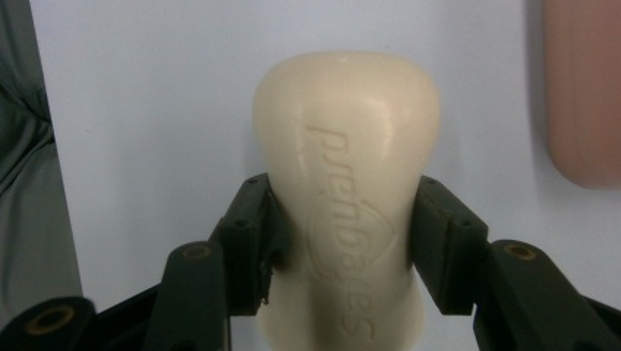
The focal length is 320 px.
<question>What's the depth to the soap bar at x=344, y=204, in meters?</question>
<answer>About 0.077 m</answer>
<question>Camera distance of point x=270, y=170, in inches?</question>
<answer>About 3.4 in</answer>
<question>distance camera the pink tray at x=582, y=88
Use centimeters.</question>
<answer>About 10.7 cm</answer>
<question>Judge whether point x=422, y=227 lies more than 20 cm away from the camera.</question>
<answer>No</answer>
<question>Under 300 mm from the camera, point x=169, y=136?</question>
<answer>Yes</answer>
